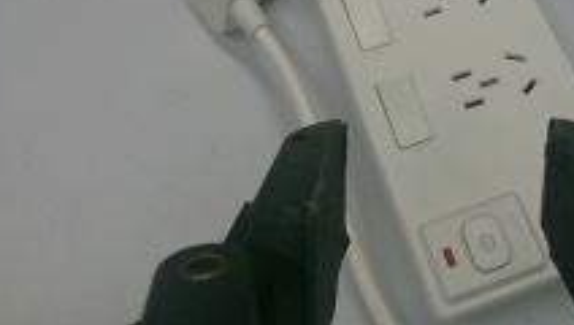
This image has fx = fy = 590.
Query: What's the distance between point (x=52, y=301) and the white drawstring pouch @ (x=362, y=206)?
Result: I don't see the white drawstring pouch anywhere in the frame.
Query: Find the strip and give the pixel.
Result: (x=437, y=93)
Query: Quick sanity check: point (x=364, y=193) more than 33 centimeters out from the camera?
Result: No
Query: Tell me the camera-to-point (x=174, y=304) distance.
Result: Seen from the camera, point (x=174, y=304) lies at a depth of 6.7 centimeters.
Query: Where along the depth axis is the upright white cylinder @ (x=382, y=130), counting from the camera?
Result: I can't spot any upright white cylinder.
